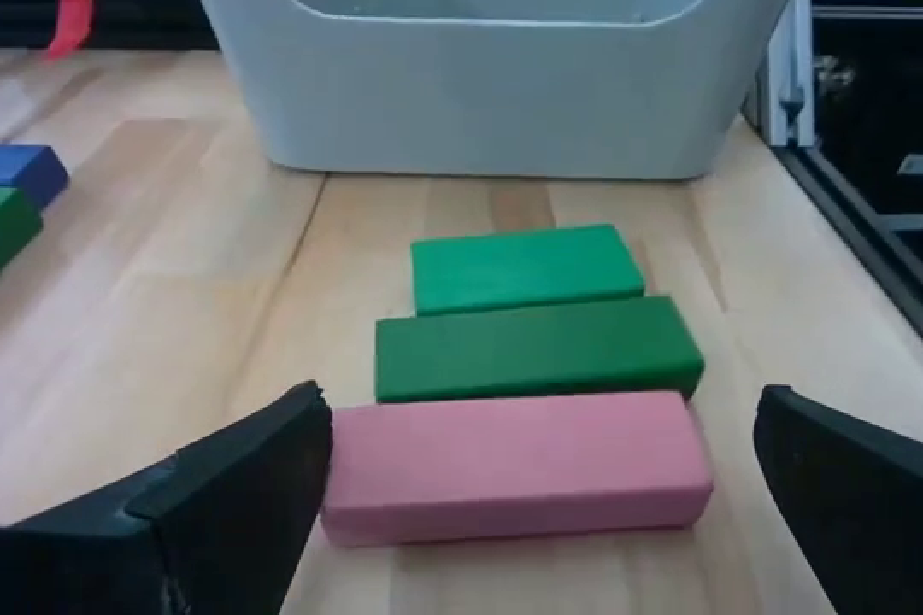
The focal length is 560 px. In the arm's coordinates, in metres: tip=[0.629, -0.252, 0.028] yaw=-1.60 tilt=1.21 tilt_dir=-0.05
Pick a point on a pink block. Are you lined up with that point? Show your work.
Pink block: at (513, 463)
Where the gripper would land, going straight down: (545, 426)
Offset right in the picture ≈ -0.007 m
Offset up in the picture ≈ -0.008 m
Picture right, in the arm's axes = (cos(yaw), sin(yaw)) = (cos(-1.60), sin(-1.60)) = (-0.029, -1.000)
Picture up, in the arm's axes = (-sin(yaw), cos(yaw)) = (1.000, -0.029)
Move = offset right * picture right + offset up * picture up = -0.007 * (-0.029, -1.000) + (-0.008) * (1.000, -0.029) = (-0.008, 0.007) m
New position = tip + move = (0.629, -0.252) + (-0.008, 0.007) = (0.621, -0.245) m
Distance to move = sqrt((-0.008)^2 + 0.007^2) = 0.011 m
Lined up (within 0.02 m)? 0.011 < 0.02, so yes
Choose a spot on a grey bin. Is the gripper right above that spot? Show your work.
Grey bin: at (493, 77)
Where the gripper would land, going straight down: (545, 426)
Offset right in the picture ≈ -0.013 m
Offset up in the picture ≈ 0.113 m
Picture right, in the arm's axes = (cos(yaw), sin(yaw)) = (cos(-1.60), sin(-1.60)) = (-0.029, -1.000)
Picture up, in the arm's axes = (-sin(yaw), cos(yaw)) = (1.000, -0.029)
Move = offset right * picture right + offset up * picture up = -0.013 * (-0.029, -1.000) + 0.113 * (1.000, -0.029) = (0.113, 0.010) m
New position = tip + move = (0.629, -0.252) + (0.113, 0.010) = (0.742, -0.242) m
Distance to move = sqrt(0.113^2 + 0.010^2) = 0.113 m
Lined up (within 0.02 m)? 0.113 >= 0.02, so no
